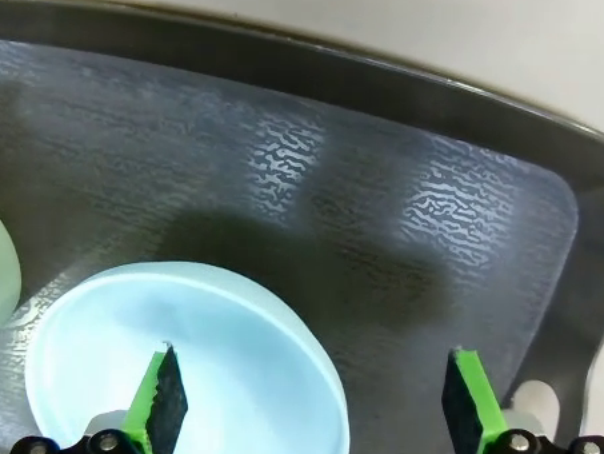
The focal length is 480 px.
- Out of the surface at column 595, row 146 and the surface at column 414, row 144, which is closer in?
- the surface at column 595, row 146
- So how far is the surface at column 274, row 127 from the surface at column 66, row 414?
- about 0.130 m
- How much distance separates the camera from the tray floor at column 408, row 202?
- about 0.174 m
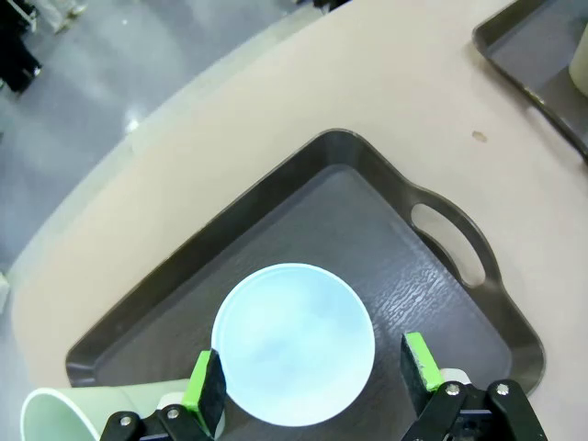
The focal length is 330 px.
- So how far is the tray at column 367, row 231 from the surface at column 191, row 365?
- about 0.200 m
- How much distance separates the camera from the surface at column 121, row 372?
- about 0.292 m
